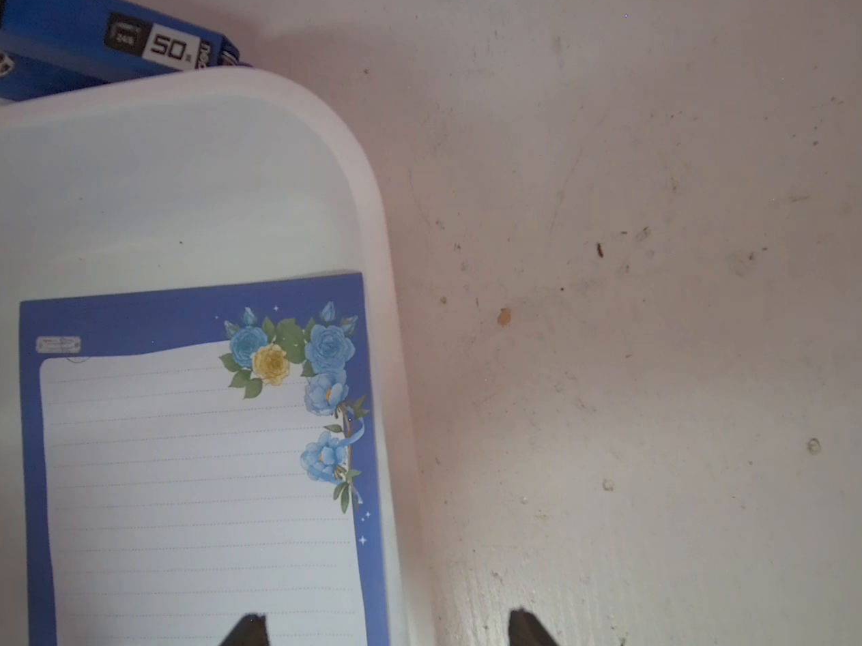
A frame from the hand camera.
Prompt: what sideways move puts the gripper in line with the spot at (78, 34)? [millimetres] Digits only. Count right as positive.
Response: -125

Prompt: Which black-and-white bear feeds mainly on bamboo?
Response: The giant panda

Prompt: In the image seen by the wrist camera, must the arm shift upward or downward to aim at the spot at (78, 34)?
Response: up

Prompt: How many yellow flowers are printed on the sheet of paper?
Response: One

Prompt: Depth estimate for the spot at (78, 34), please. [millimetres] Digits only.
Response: 181

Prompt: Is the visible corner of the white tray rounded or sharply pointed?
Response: Rounded

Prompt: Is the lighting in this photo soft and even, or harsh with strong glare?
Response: Soft and even

